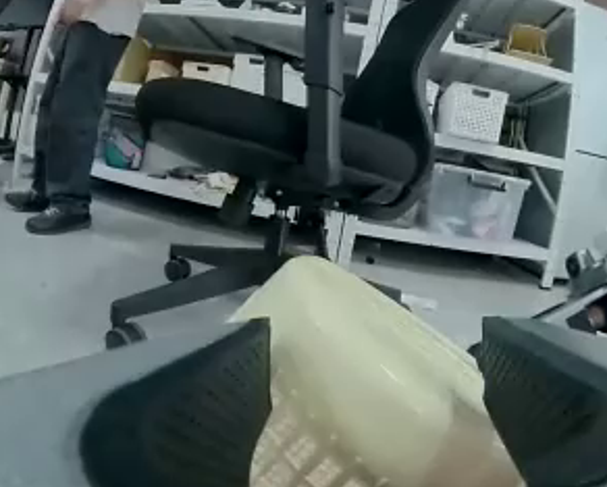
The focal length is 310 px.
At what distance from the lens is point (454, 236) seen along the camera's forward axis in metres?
1.24

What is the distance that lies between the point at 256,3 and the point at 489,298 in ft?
7.28

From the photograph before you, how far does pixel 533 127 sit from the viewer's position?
1.41 m

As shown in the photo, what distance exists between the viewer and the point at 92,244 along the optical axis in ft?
3.41

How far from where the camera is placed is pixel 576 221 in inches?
45.12

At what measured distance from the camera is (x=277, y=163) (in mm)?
490

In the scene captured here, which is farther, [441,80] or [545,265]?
[441,80]

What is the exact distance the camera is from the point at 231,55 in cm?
181.7

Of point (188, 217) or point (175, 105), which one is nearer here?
point (175, 105)

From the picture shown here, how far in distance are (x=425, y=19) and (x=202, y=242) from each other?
1.14 meters

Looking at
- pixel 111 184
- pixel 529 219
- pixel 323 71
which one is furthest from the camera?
pixel 111 184

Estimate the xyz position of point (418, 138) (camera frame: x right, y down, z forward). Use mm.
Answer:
(201, -183, 505)

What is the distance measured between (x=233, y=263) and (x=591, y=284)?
0.63 m

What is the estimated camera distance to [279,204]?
0.70 m

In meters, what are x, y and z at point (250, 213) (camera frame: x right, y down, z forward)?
(-0.117, -0.064, 0.704)

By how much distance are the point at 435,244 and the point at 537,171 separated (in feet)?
2.51

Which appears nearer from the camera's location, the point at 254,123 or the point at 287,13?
the point at 254,123

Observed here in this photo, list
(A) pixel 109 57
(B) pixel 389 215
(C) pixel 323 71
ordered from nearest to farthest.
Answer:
(C) pixel 323 71 → (B) pixel 389 215 → (A) pixel 109 57

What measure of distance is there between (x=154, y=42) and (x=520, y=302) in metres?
2.54

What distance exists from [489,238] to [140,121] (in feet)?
4.32

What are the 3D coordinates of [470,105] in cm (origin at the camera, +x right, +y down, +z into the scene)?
(66.7, -54.7, 105.4)

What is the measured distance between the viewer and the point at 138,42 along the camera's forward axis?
140.8cm

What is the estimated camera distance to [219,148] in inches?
18.76
